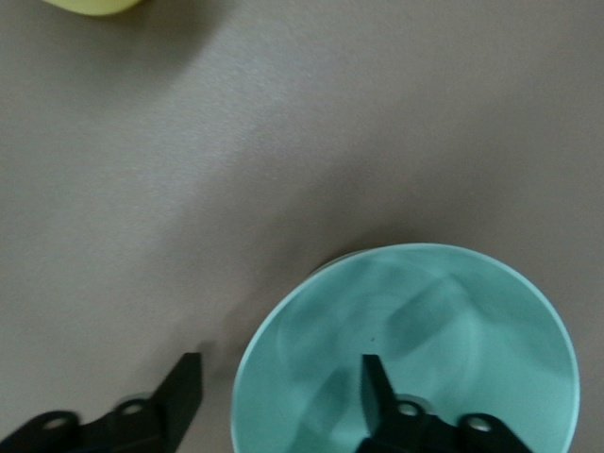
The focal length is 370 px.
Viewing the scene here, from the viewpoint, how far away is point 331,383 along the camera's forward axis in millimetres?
168

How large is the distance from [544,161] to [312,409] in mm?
150

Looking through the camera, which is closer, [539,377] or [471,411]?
[539,377]

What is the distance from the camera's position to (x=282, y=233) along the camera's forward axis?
0.511 ft

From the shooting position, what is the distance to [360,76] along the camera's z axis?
0.482 feet

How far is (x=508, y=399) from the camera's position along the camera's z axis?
0.497 ft

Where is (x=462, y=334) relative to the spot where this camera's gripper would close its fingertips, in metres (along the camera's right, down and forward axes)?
(0.083, -0.014, 0.004)

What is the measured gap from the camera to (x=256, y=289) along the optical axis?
0.522 feet

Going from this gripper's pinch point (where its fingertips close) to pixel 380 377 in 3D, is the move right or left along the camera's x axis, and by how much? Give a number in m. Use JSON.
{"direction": "right", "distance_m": 0.038}

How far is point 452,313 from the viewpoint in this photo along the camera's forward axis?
0.543 ft

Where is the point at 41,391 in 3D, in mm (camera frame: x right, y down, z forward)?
(-117, 71, 161)

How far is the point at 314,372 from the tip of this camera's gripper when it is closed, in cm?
1.5

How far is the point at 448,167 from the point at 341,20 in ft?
0.243

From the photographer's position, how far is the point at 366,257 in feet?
0.516

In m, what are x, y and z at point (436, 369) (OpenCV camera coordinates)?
(0.062, 0.065, 0.171)

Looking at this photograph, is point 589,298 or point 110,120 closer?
point 110,120

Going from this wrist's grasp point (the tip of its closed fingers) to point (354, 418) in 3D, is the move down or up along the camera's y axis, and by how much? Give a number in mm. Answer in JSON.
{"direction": "down", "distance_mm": 26}

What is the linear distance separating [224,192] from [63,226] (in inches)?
2.67

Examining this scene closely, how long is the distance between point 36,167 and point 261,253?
0.097m

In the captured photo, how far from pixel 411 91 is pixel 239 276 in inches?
4.16

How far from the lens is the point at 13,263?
15.1 centimetres

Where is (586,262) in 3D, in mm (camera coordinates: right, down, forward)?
(129, 15, 166)

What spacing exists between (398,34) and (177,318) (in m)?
0.150

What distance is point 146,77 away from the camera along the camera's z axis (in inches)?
5.60
